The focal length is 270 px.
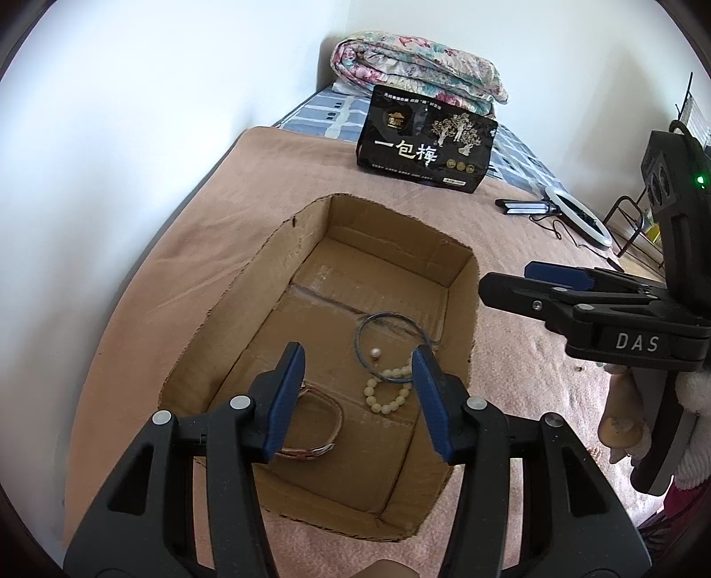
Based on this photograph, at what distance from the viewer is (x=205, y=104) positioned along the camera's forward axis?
0.990ft

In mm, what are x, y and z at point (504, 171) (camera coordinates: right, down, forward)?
(422, -309, 657)

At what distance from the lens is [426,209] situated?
40.4 cm

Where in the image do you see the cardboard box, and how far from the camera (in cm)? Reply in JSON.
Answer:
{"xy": [249, 284], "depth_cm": 19.8}

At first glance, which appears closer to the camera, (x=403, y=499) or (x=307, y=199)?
(x=403, y=499)

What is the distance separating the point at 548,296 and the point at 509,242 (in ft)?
1.124

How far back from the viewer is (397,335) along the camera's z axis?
9.64 inches

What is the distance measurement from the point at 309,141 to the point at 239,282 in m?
0.398

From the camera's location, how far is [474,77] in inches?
30.66

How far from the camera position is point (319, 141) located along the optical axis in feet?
1.596

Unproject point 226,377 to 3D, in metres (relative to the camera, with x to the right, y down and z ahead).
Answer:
(-0.103, 0.077, 0.192)

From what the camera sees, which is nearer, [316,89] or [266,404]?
[266,404]

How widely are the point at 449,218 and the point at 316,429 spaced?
350mm

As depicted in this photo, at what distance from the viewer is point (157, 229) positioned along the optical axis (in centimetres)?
28.3

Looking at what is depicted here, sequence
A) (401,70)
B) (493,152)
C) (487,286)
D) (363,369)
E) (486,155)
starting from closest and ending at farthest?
(487,286) < (363,369) < (486,155) < (493,152) < (401,70)

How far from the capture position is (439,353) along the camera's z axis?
9.30 inches

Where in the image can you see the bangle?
[390, 347]

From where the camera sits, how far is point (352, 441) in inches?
7.10

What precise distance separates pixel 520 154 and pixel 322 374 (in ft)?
3.770
